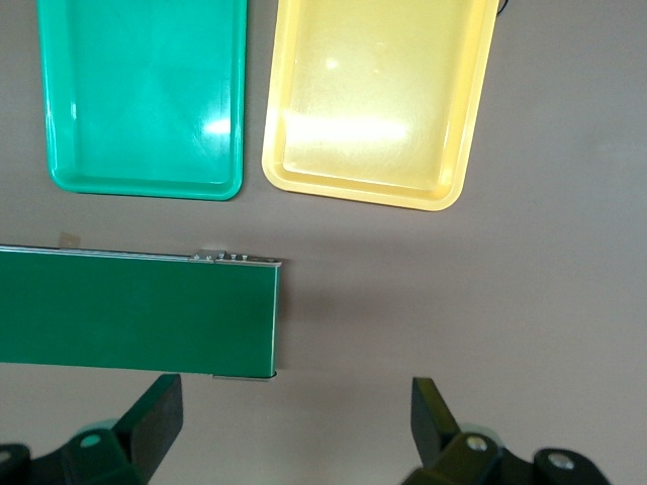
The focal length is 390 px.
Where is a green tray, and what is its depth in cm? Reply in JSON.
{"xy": [145, 75], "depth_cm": 50.9}
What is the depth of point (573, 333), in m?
0.582
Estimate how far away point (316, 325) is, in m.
0.574
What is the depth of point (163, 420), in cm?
13.3
